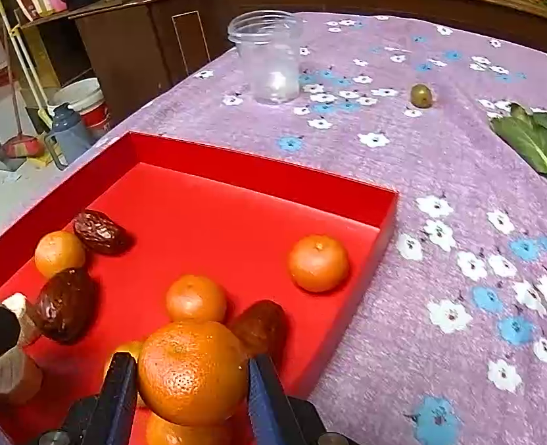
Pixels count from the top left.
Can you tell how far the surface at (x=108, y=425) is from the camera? approximately 7.5cm
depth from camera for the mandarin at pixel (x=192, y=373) approximately 10.0cm
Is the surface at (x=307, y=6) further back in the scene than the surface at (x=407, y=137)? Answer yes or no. yes
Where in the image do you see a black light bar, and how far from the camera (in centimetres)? can't see any black light bar
